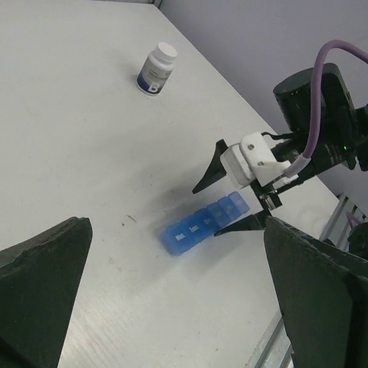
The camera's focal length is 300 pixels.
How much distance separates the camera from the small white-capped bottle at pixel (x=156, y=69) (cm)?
52.7
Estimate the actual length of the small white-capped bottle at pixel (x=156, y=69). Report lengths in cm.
9.2
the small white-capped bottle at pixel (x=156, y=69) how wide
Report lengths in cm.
4.8
